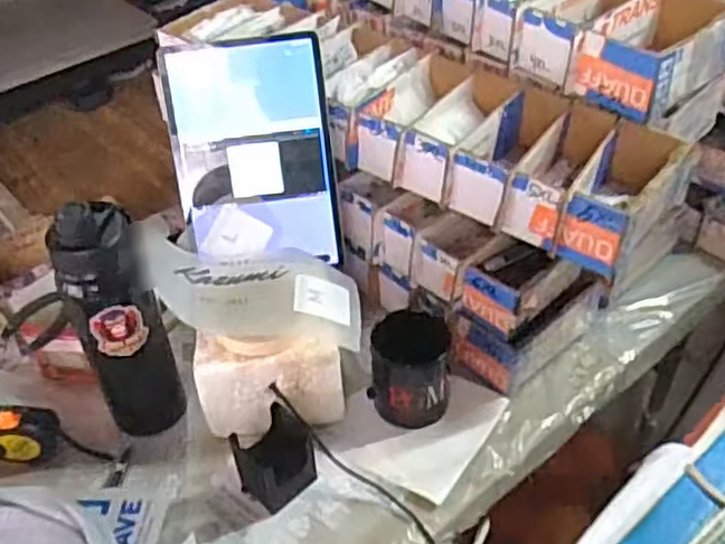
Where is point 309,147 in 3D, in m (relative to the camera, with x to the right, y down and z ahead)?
(-0.056, -0.131, 0.802)

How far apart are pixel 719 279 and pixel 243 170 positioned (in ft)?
1.96

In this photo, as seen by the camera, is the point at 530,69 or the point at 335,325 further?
the point at 530,69

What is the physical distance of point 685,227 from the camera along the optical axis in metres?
0.96

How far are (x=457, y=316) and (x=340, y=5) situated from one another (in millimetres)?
488

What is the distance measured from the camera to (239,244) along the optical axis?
0.81 meters

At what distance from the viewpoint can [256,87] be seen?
0.79m

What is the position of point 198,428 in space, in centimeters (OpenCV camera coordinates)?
(-17.3, 16.5, 80.9)

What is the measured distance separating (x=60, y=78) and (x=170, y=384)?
2.720 feet

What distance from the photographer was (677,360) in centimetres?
130.7

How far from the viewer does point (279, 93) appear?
2.589 feet

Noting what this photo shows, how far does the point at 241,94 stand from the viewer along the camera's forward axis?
0.79 metres

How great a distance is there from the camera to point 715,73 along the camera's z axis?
81.2 cm

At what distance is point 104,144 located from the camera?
1.29 metres

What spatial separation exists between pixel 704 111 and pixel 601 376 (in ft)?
1.04

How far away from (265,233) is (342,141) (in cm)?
13.0

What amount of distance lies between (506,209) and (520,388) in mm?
200

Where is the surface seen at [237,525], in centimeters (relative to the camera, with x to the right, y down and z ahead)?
(-11.8, 24.1, 72.7)

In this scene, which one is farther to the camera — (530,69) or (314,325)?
(530,69)

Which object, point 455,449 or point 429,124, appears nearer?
point 455,449

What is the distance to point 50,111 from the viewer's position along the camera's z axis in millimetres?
1366
